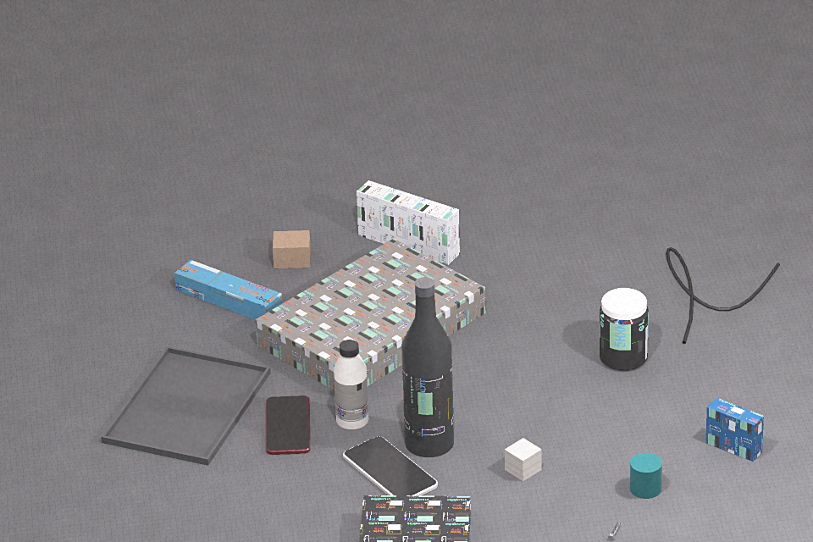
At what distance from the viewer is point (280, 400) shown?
5137 mm

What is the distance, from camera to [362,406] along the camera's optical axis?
506.8 cm

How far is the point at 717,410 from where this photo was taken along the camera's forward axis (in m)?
4.98

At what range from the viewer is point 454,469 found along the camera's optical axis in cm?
499.5

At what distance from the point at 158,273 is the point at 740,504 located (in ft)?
3.67

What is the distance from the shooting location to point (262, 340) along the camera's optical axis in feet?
17.23

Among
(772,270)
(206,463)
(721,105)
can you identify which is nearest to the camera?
(206,463)

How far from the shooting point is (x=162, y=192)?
18.547ft

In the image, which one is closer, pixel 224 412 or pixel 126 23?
pixel 224 412

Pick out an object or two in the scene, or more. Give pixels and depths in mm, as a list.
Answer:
- bottle (351, 387): 5038 mm
- box (226, 290): 5344 mm

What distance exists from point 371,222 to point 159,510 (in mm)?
780

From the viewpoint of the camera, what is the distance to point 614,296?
516.1 cm

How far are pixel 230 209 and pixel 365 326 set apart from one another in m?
0.49

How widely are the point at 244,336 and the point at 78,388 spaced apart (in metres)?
0.29

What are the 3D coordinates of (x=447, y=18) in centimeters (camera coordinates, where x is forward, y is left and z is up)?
(611.6, -7.7, 47.3)

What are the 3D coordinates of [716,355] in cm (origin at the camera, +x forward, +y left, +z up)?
(521.8, -49.6, -13.5)

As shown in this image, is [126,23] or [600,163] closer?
[600,163]

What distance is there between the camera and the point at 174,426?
5099 millimetres
